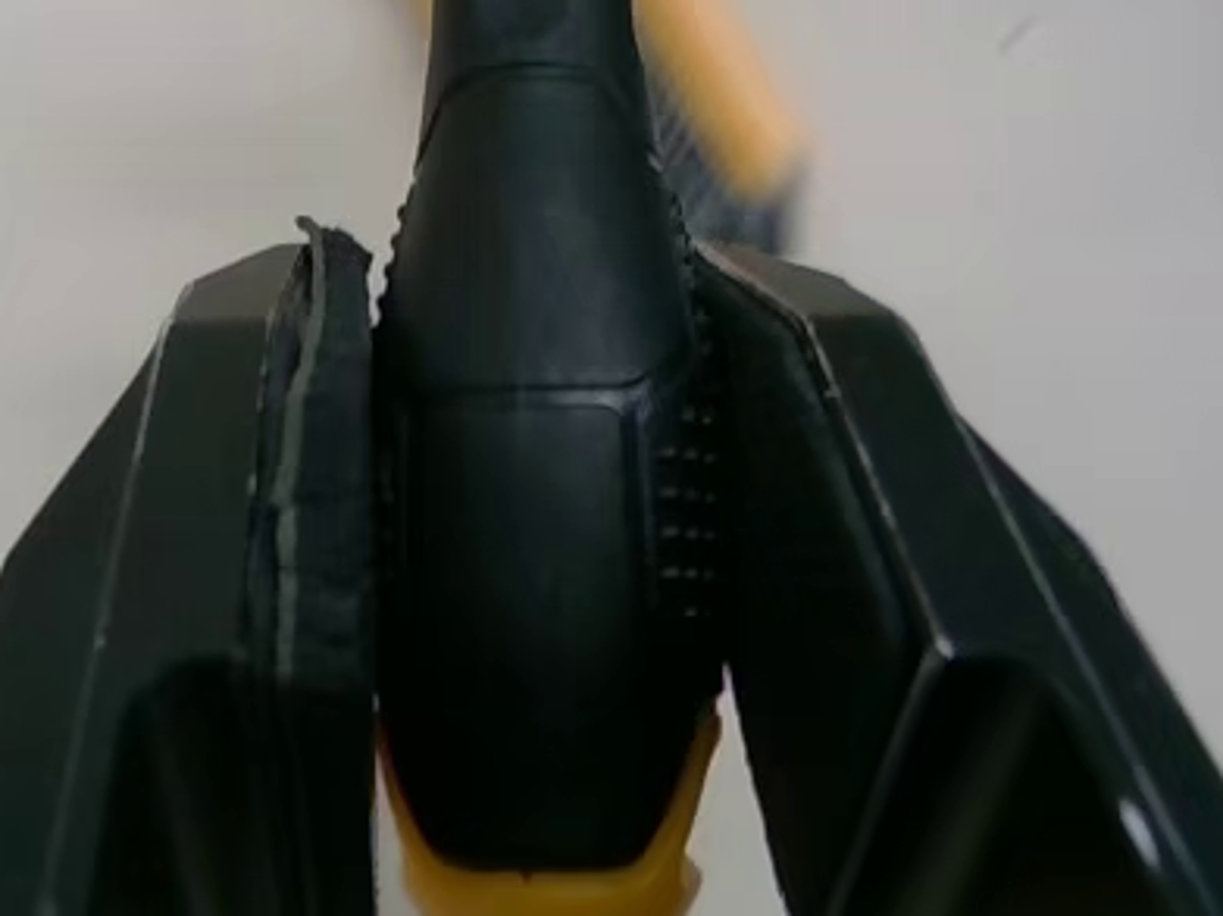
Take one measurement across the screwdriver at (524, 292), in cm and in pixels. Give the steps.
Physical size: about 2.0 cm
Endpoints: (385, 294), (688, 290)
Apparent size = sqrt((688 - 385)^2 + (294 - 290)^2) = 303 px
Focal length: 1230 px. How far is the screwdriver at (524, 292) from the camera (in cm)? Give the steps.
Depth = focal length * physical size / apparent size = 1230 * 2.0 / 303 = 8.1 cm
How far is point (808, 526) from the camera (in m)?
0.066
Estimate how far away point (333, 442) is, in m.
0.067
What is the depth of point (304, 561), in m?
0.061
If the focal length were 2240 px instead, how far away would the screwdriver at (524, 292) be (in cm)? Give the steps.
Depth = focal length * physical size / apparent size = 2240 * 2.0 / 303 = 14.8 cm
